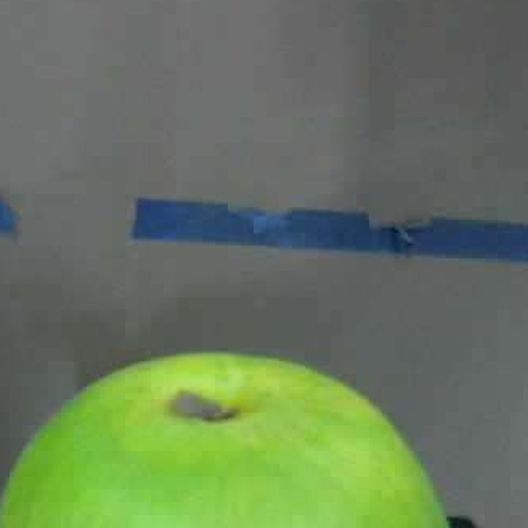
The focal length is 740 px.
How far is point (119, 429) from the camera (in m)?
0.15
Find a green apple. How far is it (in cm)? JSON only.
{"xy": [217, 504], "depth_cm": 13.1}
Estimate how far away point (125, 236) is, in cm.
18.1
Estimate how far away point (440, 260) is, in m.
0.19
